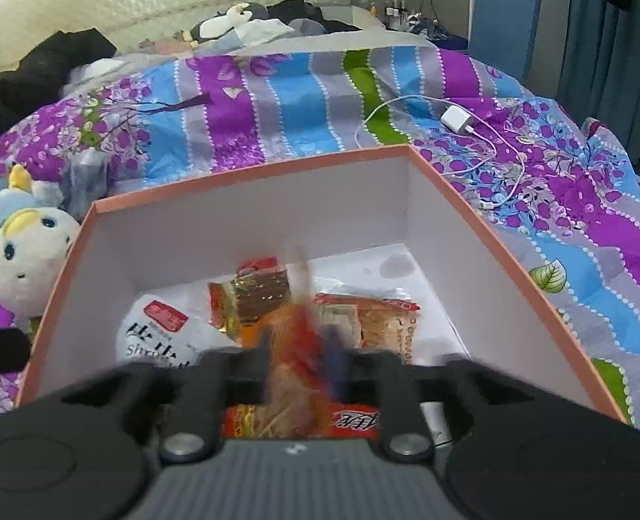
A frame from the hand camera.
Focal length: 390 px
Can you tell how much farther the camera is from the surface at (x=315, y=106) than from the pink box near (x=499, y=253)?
about 36.2 centimeters
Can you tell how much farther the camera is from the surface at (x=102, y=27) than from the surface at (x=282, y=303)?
about 99.2 centimeters
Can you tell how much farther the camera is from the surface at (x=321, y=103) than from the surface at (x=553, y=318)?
about 41.0 centimeters
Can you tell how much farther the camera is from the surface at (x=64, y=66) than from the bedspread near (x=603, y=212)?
about 34.0 centimeters
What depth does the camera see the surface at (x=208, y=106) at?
about 56.4 centimeters
